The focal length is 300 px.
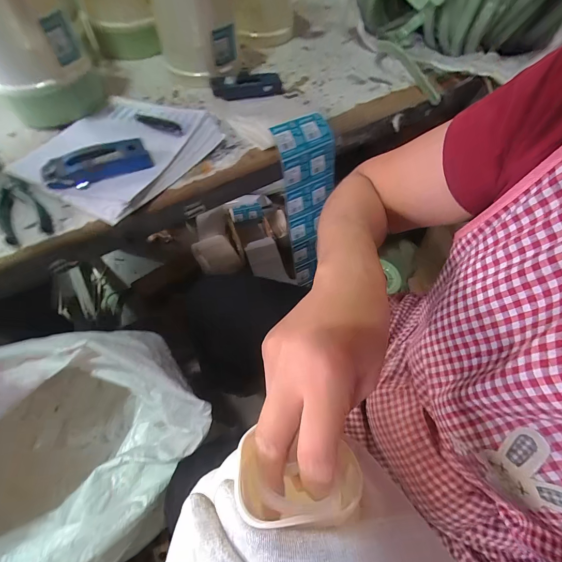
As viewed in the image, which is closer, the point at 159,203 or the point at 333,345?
the point at 333,345

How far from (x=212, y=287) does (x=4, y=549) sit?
33.72 inches

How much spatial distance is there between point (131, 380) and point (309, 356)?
1.284 feet

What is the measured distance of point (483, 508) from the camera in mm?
309

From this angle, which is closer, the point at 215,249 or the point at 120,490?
the point at 120,490

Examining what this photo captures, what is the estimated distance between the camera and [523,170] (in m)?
0.22

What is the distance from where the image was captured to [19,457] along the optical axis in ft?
1.55

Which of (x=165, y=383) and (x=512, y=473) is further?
(x=165, y=383)

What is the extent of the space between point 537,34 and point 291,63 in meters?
0.50

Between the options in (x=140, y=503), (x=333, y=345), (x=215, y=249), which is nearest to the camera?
(x=333, y=345)

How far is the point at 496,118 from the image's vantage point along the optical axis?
236mm

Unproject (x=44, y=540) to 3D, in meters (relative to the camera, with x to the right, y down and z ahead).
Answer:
(-0.261, 0.286, 0.316)

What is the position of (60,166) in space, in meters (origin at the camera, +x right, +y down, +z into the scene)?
(-0.299, -0.154, 0.408)

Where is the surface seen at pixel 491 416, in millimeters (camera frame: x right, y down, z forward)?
(155, 101, 223)

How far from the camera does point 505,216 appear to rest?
24.5cm

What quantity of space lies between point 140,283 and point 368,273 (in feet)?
3.23

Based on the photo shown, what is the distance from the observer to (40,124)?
0.50m

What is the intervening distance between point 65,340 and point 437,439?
1.620ft

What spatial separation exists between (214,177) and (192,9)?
0.28 metres

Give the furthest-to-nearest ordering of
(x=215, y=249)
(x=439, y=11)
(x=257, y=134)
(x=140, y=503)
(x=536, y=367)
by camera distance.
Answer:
(x=215, y=249), (x=439, y=11), (x=257, y=134), (x=140, y=503), (x=536, y=367)

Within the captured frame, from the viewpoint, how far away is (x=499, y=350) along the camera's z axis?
0.741ft

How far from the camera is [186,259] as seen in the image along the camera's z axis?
1.16 metres

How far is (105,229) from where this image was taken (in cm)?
40.0
